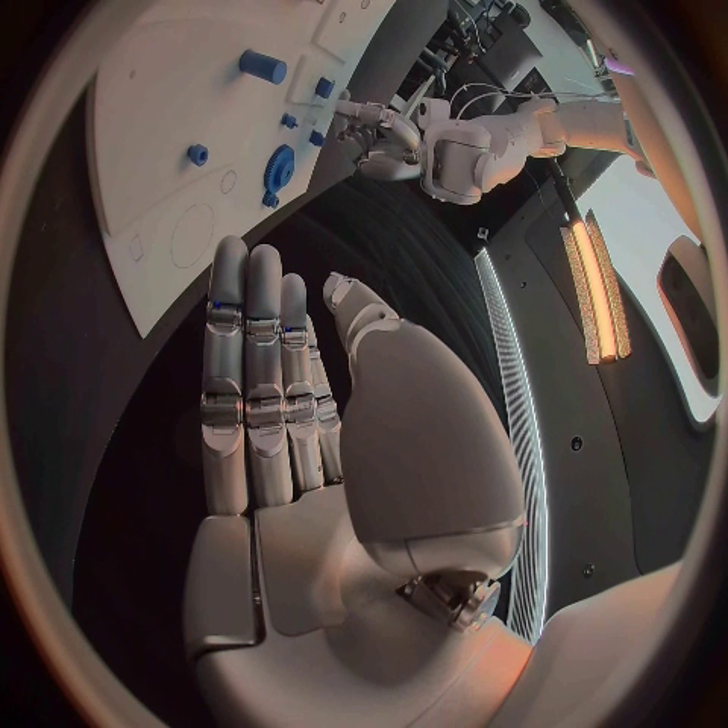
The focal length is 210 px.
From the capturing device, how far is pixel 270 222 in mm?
340

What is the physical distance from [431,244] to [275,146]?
5.907ft

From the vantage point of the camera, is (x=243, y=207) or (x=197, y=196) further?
(x=243, y=207)

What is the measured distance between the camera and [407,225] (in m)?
1.52

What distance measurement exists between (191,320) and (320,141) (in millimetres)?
306

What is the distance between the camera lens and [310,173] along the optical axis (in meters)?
0.35

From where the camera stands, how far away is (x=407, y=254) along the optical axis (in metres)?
1.29

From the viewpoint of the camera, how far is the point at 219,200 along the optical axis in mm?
168

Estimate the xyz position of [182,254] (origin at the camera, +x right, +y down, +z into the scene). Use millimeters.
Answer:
(-184, -93, 156)

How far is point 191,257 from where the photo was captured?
0.17 meters

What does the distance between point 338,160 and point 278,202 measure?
1.085 feet

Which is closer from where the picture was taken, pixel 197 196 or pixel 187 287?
pixel 197 196

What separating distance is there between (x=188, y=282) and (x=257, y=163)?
0.14 m

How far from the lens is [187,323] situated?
23.4cm

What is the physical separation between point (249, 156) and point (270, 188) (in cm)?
6.9

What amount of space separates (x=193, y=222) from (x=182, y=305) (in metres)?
0.10

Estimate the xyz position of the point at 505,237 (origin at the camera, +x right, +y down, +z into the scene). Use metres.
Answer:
(2.291, -1.576, 2.451)

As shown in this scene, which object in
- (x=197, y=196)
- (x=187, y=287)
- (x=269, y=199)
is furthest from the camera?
(x=269, y=199)

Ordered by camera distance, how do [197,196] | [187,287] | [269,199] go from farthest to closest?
[269,199] → [187,287] → [197,196]

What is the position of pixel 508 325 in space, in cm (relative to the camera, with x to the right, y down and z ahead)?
(166.8, -34.5, 188.8)

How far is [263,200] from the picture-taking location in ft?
0.83

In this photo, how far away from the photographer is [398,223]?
142.4 cm

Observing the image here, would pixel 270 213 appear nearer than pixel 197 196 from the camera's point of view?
No
